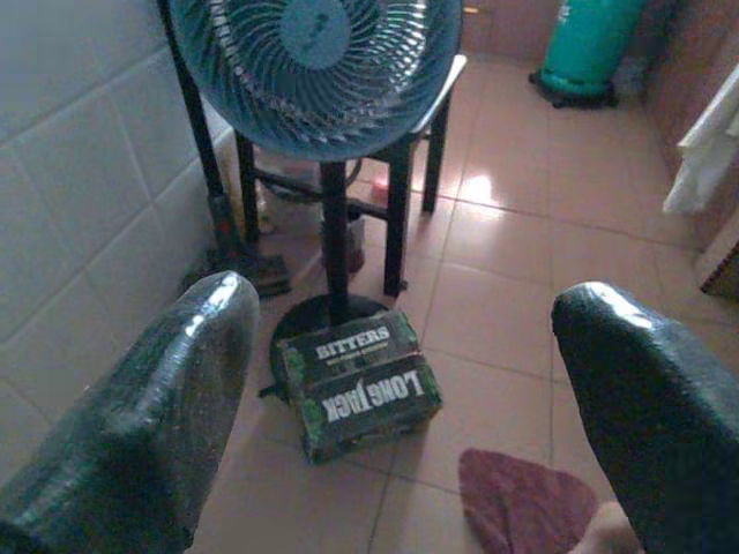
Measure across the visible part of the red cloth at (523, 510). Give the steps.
True size ≈ 19.0 cm
Edges: (459, 494), (586, 526)
Apparent size = √((586 − 459)² + (526 − 494)²) = 131 px
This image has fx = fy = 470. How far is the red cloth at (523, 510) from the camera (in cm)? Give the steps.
Distance = focal length × true size ÷ apparent size = 470 × 19.0 ÷ 131 = 68.2 cm
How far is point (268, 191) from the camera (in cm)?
99.3
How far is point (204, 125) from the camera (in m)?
0.830
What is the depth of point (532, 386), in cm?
84.7
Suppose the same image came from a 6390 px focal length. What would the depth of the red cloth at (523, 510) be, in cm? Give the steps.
Distance = focal length × true size ÷ apparent size = 6390 × 19.0 ÷ 131 = 926.8 cm
